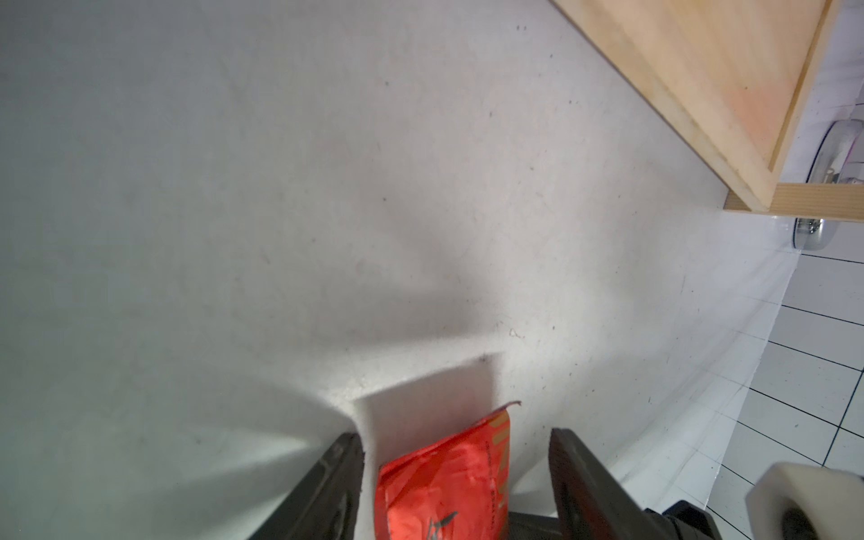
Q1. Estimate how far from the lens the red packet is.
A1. about 4 in

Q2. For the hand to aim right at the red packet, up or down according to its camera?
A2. down

